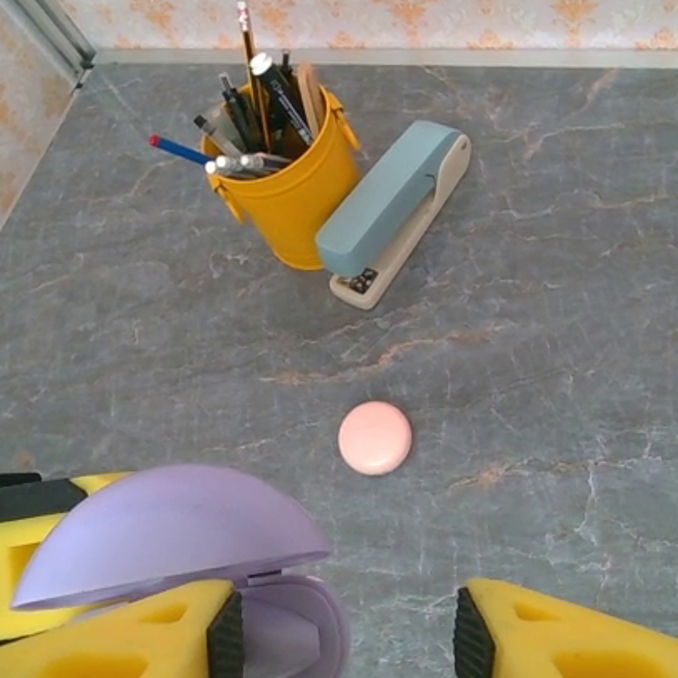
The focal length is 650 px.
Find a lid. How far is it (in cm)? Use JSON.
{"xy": [164, 527], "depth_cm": 9.3}
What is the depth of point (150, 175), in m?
0.629
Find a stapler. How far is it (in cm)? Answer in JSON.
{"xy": [370, 234], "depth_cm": 44.8}
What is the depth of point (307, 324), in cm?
50.5
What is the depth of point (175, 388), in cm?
51.9
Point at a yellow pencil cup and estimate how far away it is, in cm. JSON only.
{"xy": [290, 202], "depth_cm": 44.5}
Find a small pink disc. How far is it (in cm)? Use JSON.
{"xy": [375, 430], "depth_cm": 43.0}
